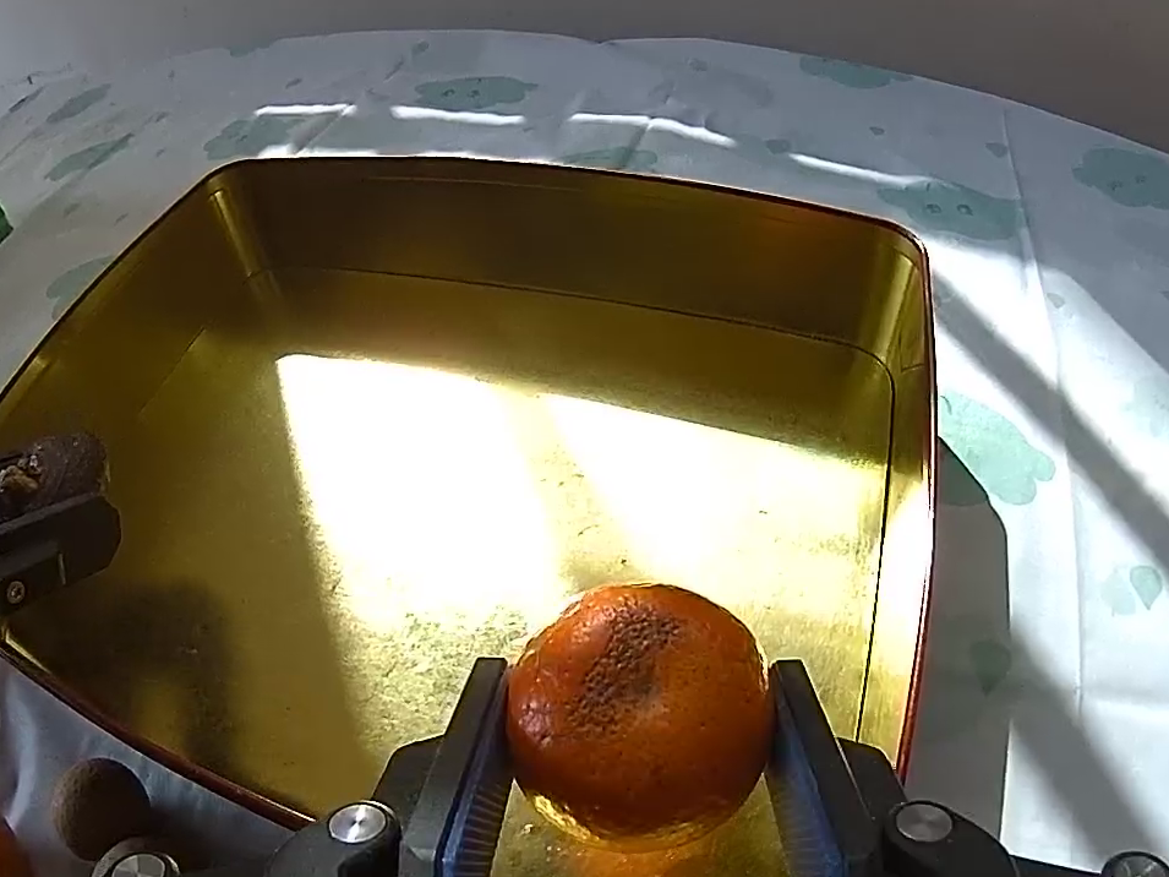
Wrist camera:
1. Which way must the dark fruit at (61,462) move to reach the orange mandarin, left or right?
right
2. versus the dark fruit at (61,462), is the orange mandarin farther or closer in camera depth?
closer
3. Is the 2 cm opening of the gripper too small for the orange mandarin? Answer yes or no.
yes
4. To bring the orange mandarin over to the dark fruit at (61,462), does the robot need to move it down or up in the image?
up
